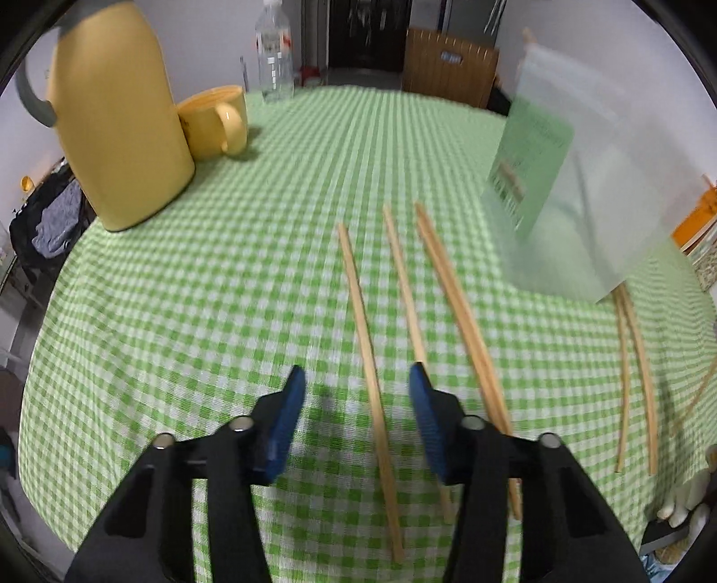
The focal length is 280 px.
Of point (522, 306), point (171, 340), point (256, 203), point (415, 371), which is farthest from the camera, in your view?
point (256, 203)

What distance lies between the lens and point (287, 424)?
0.279 feet

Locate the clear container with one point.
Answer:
(578, 180)

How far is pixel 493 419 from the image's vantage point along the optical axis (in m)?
0.14

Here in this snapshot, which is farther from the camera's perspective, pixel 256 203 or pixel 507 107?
pixel 507 107

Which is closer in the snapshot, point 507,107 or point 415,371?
point 415,371

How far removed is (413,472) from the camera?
132mm

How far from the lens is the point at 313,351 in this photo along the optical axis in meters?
0.17

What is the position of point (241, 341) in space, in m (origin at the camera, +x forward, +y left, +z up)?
(0.167, 0.074, -0.025)

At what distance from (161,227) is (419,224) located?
0.822 feet

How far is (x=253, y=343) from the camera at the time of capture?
0.546 ft

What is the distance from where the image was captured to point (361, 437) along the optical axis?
5.57 inches

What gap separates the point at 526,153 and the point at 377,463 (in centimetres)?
23.0

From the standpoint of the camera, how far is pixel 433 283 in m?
0.20

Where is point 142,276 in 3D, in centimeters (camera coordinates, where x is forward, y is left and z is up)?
(18.7, 18.6, 2.3)

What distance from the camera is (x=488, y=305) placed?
7.50 inches

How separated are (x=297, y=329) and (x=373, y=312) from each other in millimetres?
51

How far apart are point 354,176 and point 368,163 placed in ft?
0.10
